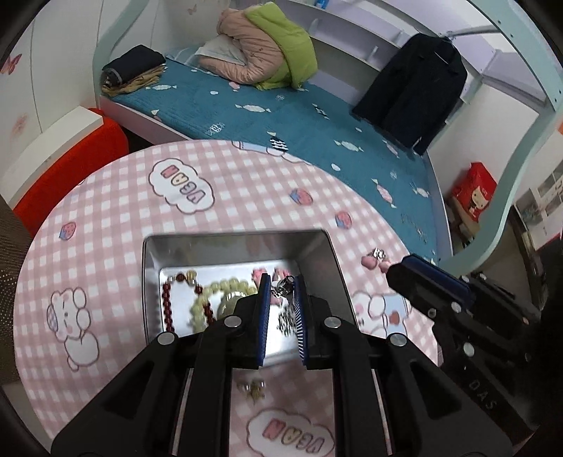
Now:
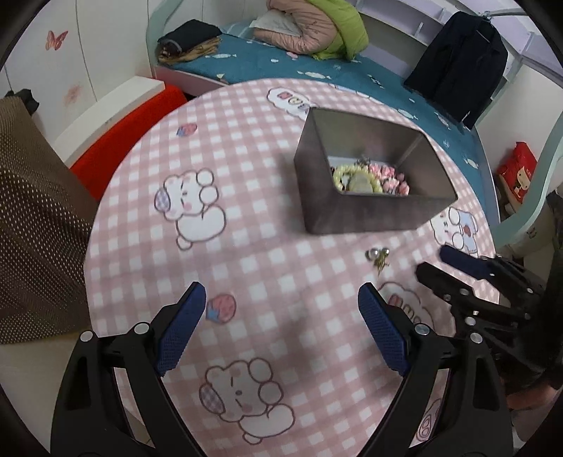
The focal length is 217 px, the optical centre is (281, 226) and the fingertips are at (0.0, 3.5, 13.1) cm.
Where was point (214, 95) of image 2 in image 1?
[97, 177]
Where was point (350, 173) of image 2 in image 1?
[224, 290]
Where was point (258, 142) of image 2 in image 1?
[126, 251]
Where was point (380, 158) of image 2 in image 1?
[277, 256]
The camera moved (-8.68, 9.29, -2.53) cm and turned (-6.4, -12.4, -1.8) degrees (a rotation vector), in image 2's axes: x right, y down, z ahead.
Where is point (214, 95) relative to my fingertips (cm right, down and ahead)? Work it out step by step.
In image 1: (97, 177)
Lens distortion: too large to triangulate
Depth ≈ 25.4 cm
Right of the camera ≈ -9.5 cm
Down from the camera ≈ -18.4 cm
From the fingertips = (right, down, depth) - fingertips = (-9.5, -18.4, 25.4) - (0.0, 3.5, 13.1) = (-9.5, -21.9, 12.3) cm
Would the fingertips close on that exact spot? no
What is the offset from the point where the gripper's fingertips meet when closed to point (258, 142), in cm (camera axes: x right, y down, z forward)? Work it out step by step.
In image 1: (126, 251)
Lens distortion: too large to triangulate
Depth ≈ 22.6 cm
Right of the camera ≈ -2.6 cm
Down from the camera ≈ -9.3 cm
From the fingertips = (right, down, depth) - fingertips = (-2.6, -9.3, 22.6) - (0.0, 3.5, 13.1) = (-2.6, -12.8, 9.5) cm
Would the fingertips close on that exact spot? no
